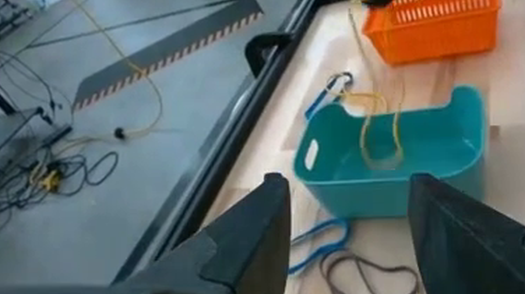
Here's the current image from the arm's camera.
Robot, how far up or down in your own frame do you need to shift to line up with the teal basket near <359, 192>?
121 mm down
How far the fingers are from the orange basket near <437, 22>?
413 mm
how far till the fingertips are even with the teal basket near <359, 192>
210 mm
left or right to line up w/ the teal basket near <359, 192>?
right
